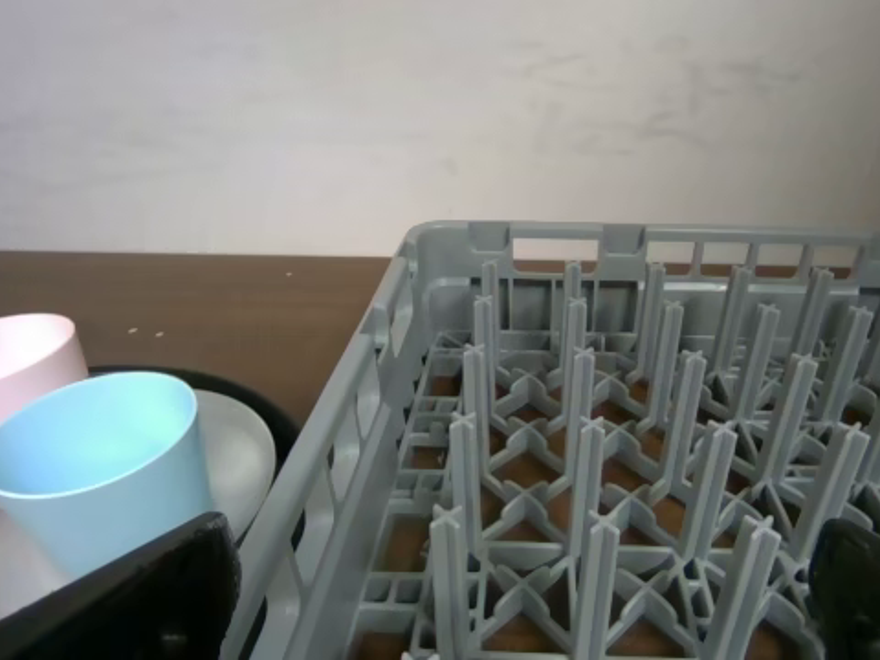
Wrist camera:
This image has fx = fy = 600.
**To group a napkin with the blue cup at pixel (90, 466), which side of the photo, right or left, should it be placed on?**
left

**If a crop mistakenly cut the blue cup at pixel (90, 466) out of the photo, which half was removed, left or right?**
left

